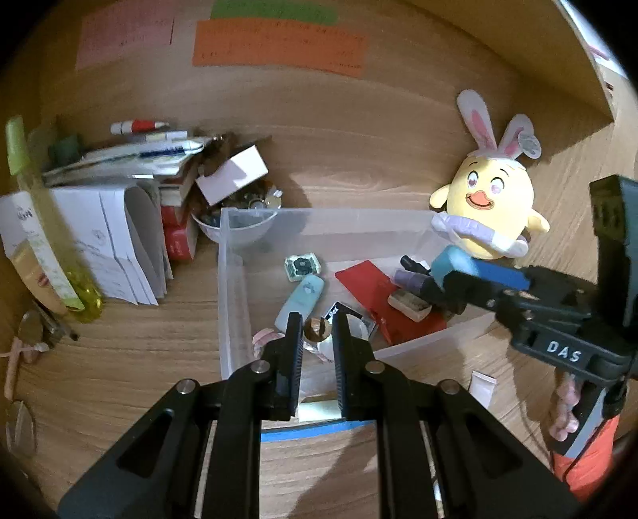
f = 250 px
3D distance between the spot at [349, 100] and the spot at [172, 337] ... 338 mm
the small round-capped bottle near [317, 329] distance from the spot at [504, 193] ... 336 mm
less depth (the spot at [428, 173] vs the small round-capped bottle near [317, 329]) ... The small round-capped bottle near [317, 329]
